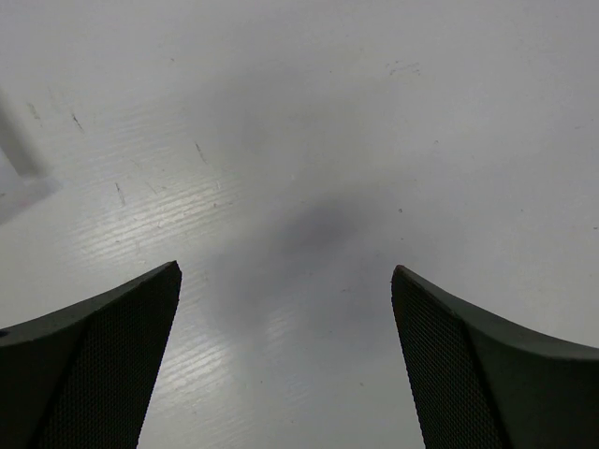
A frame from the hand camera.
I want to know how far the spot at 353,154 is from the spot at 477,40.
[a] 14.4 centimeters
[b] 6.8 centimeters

a

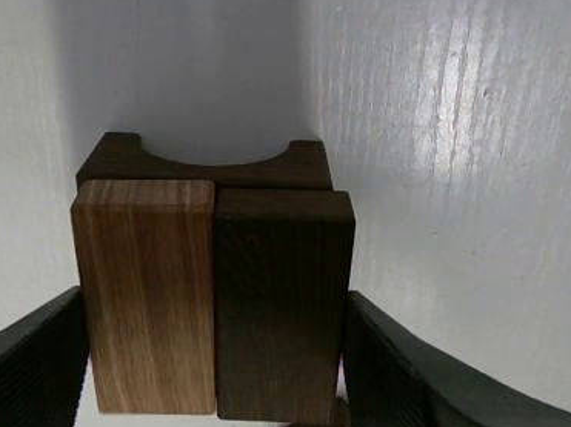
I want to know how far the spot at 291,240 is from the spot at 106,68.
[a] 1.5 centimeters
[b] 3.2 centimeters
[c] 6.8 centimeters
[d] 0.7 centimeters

c

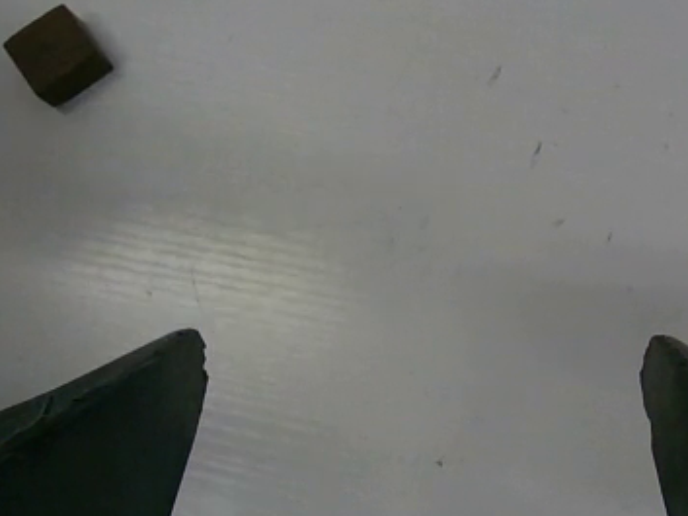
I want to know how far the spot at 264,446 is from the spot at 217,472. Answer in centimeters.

1.9 centimeters

